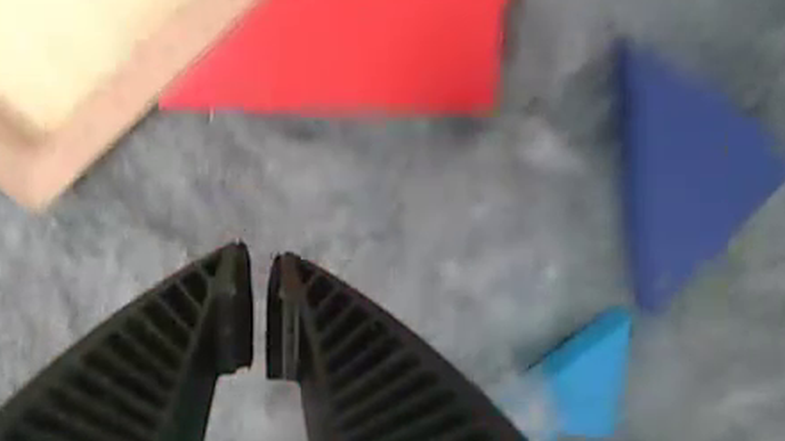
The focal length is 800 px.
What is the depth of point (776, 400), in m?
0.203
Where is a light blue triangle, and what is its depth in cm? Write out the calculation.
Location: (582, 372)
Edge pixels: (575, 437), (587, 325)
Size in pixels = √((587 - 575)² + (437 - 325)²) = 113 px
Physical size ≈ 2.9 cm
Depth = focal length × physical size / size in pixels = 800 × 2.9 / 113 = 20.5 cm
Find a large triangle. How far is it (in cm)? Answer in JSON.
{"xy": [705, 164], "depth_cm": 17.1}
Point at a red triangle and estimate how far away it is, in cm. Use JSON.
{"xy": [385, 22], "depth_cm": 16.2}
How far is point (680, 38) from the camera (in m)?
0.169
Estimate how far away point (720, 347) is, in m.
0.197
